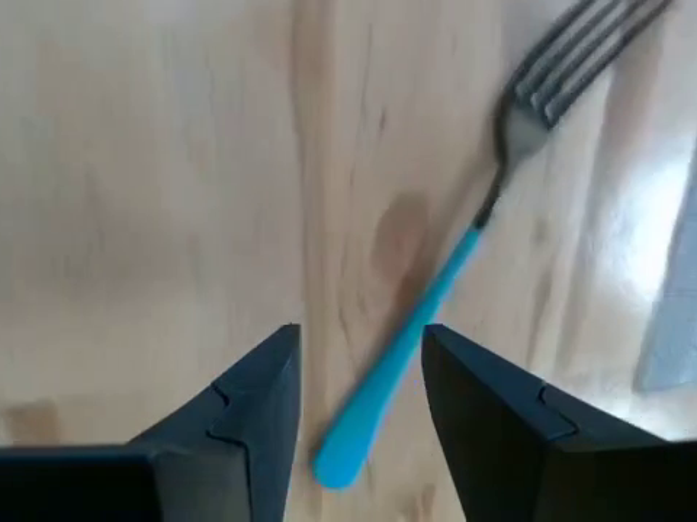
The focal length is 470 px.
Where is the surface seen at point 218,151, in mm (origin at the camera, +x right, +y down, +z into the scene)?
(-33, -27, 116)

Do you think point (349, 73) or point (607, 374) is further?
point (607, 374)

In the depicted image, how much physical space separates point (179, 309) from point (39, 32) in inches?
2.82

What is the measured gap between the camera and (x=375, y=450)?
0.16 meters

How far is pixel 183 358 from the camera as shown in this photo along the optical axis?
0.13 meters

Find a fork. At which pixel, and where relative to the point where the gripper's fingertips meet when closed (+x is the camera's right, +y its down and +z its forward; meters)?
(433, 303), offset (0.021, -0.006, 0.034)

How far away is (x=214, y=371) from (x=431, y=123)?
0.305 feet

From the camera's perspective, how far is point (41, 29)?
9.8 cm

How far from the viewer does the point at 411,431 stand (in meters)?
0.16

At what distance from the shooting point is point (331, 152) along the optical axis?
12.5 cm

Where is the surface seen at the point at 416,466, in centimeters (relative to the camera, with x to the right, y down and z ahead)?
(2.4, 7.3, 16.8)

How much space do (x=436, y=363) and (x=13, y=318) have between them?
10.3cm

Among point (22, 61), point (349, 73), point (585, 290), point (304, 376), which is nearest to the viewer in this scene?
point (22, 61)

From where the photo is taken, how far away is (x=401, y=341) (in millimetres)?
146

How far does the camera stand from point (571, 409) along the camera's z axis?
0.07 metres

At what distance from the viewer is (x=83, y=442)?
0.414 feet

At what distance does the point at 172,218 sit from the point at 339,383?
0.07m

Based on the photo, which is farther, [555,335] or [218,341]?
[555,335]
